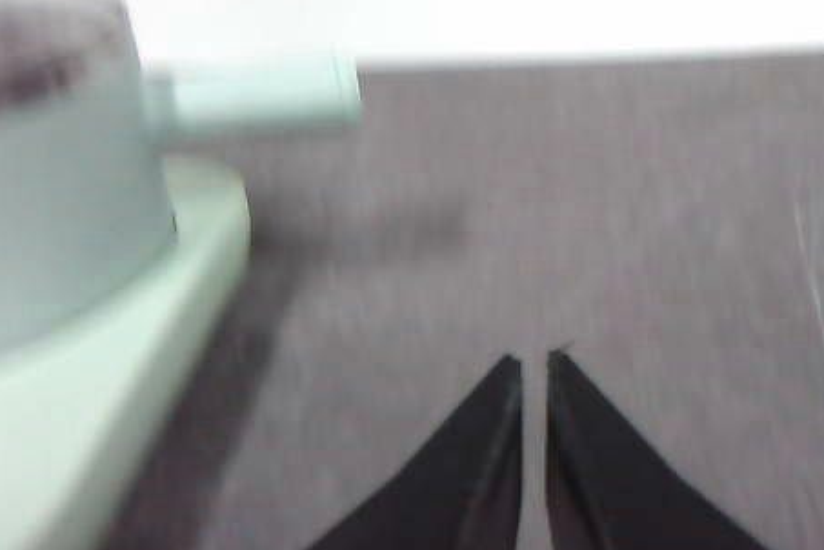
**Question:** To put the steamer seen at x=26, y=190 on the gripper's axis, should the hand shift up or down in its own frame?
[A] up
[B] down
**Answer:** [B] down

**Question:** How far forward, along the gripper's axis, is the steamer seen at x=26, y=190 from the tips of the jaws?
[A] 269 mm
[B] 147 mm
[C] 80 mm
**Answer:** [B] 147 mm

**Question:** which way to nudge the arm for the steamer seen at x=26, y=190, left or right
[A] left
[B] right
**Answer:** [A] left

